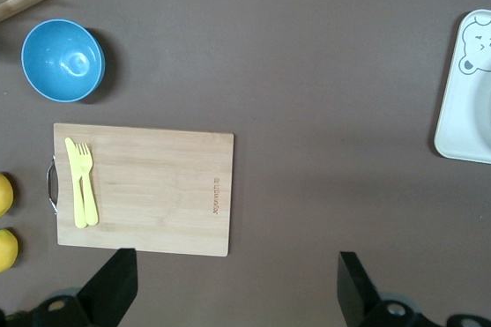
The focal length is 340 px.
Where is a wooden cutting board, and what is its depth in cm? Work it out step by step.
Location: (151, 190)
Edges: (57, 184), (231, 195)
Apparent size = √((231 - 57)² + (195 - 184)²) = 174 px
Real size ≈ 32.9 cm
Depth = focal length × real size / apparent size = 340 × 32.9 / 174 = 64.3 cm
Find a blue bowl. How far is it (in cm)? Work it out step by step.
Location: (63, 60)
Edges: (34, 88), (89, 33)
Apparent size = √((89 - 34)² + (88 - 33)²) = 78 px
Real size ≈ 13.2 cm
Depth = focal length × real size / apparent size = 340 × 13.2 / 78 = 57.5 cm
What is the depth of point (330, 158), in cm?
64.1
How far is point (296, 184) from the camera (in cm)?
64.9
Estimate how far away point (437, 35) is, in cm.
60.6
